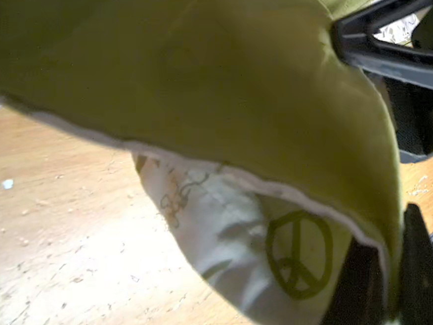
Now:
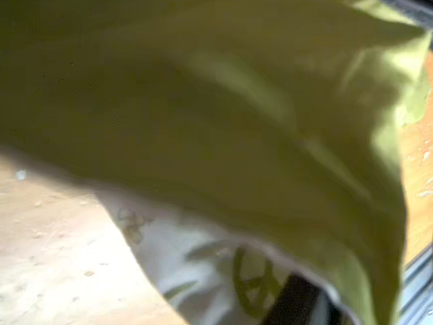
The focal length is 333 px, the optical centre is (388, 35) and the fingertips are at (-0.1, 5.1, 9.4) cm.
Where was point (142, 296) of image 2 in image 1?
[131, 302]
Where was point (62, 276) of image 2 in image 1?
[50, 283]
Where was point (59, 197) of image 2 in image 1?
[45, 205]
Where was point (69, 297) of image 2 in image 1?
[59, 303]
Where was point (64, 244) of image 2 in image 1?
[53, 252]
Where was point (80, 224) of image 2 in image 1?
[68, 232]
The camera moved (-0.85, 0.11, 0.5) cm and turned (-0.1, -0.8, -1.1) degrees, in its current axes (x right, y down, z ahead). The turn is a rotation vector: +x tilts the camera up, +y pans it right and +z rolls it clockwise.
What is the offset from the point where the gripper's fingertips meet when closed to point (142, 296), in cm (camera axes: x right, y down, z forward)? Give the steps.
Match in image 1: (131, 302)
Lens distortion: small
Without the rotation = (131, 302) rotated by (0.1, 0.8, 1.1) degrees = (134, 293)
Shift in x = 134 - 142 = -8 px, too small to triangulate
Estimated depth ~ 21.1 cm
Right of the camera ~ -15.7 cm
Down from the camera ~ 15.4 cm
From the fingertips = (right, down, depth) - fingertips = (-15.7, 15.4, 21.1) - (-0.1, 5.1, 9.4) = (-15.6, 10.3, 11.7) cm
Between the fingers? no
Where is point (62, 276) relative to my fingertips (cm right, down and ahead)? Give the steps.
Match in image 1: (50, 283)
Lens distortion: small
Without the rotation = (50, 283) rotated by (0.1, 0.8, 1.1) degrees = (55, 272)
Shift in x = 55 - 62 = -7 px, too small to triangulate
Estimated depth ~ 18.3 cm
Right of the camera ~ -18.0 cm
Down from the camera ~ 12.3 cm
From the fingertips = (right, down, depth) - fingertips = (-18.0, 12.3, 18.3) - (-0.1, 5.1, 9.4) = (-17.9, 7.2, 8.9) cm
Between the fingers? no
